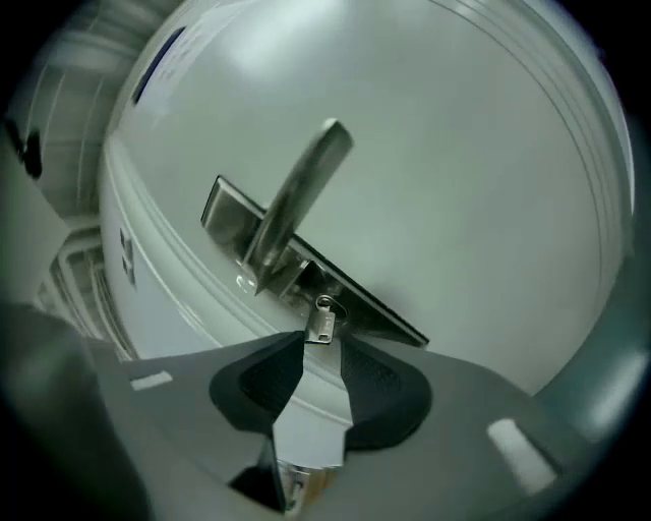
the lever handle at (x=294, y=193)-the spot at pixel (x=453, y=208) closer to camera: the lever handle at (x=294, y=193)
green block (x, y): not found
